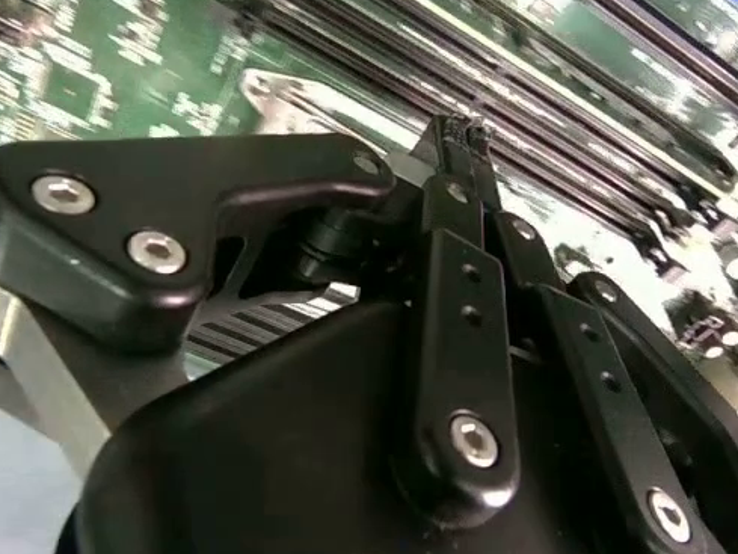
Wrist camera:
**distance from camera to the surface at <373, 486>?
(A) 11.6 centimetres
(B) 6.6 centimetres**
(B) 6.6 centimetres

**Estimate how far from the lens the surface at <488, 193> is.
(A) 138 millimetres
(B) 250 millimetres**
(A) 138 millimetres

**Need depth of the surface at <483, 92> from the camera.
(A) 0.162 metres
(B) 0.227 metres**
(A) 0.162 metres

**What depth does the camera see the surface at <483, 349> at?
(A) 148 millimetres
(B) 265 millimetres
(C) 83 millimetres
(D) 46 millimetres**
(C) 83 millimetres

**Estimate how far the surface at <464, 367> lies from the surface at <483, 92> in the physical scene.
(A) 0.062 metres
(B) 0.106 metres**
(B) 0.106 metres

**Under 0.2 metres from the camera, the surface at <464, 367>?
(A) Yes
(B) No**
(A) Yes

